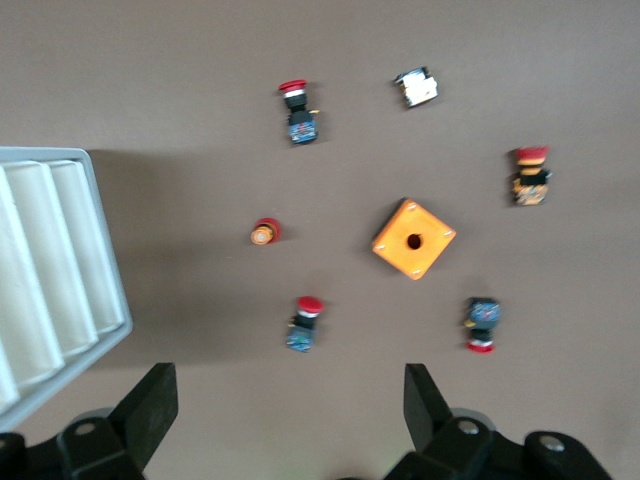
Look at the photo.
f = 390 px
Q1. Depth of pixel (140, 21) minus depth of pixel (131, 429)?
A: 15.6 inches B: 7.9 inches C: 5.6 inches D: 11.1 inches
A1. A

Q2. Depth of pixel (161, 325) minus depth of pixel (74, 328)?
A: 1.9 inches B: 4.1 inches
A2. B

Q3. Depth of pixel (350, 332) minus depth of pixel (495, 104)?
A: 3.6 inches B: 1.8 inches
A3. A

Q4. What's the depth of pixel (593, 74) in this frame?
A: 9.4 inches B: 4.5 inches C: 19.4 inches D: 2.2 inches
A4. C

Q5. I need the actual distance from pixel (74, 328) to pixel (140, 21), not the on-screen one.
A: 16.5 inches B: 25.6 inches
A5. A

